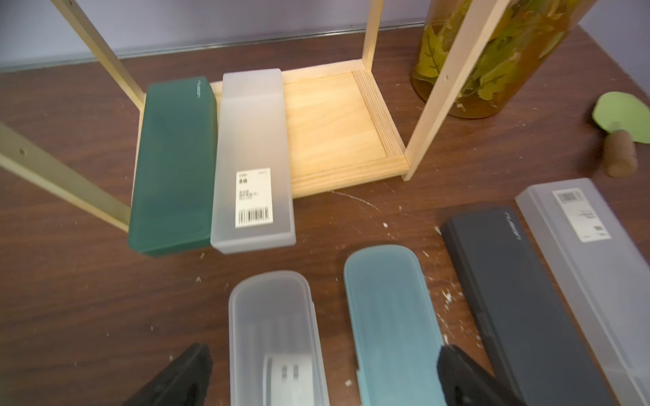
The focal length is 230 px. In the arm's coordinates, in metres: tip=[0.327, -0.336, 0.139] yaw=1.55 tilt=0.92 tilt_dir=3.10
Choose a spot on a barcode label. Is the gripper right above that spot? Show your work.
Barcode label: pixel (254, 198)
Spot straight below the gripper: (320, 339)
Offset right in the image ≈ -0.062 m
Offset up in the image ≈ 0.108 m
Image right, in the arm's axes = (cos(yaw), sin(yaw)) = (cos(1.55), sin(1.55)) = (0.021, 1.000)
Image up, in the arm's axes = (-sin(yaw), cos(yaw)) = (-1.000, 0.021)
Move = offset right × image right + offset up × image up = -0.062 × (0.021, 1.000) + 0.108 × (-1.000, 0.021) = (-0.109, -0.060) m
Goal = tip + move = (0.327, -0.336) + (-0.109, -0.060) = (0.218, -0.396) m
Distance to move = √((-0.109)² + (-0.060)²) = 0.124 m
Lined up (within 0.02 m)? 0.124 ≥ 0.02, so no
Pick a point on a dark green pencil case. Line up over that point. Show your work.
Dark green pencil case: pixel (172, 165)
Spot straight below the gripper: (320, 339)
Offset right in the image ≈ -0.146 m
Offset up in the image ≈ 0.142 m
Image right, in the arm's axes = (cos(yaw), sin(yaw)) = (cos(1.55), sin(1.55)) = (0.021, 1.000)
Image up, in the arm's axes = (-sin(yaw), cos(yaw)) = (-1.000, 0.021)
Move = offset right × image right + offset up × image up = -0.146 × (0.021, 1.000) + 0.142 × (-1.000, 0.021) = (-0.145, -0.143) m
Goal = tip + move = (0.327, -0.336) + (-0.145, -0.143) = (0.182, -0.479) m
Distance to move = √((-0.145)² + (-0.143)²) = 0.204 m
Lined up already (within 0.02 m)? 0.204 ≥ 0.02, so no
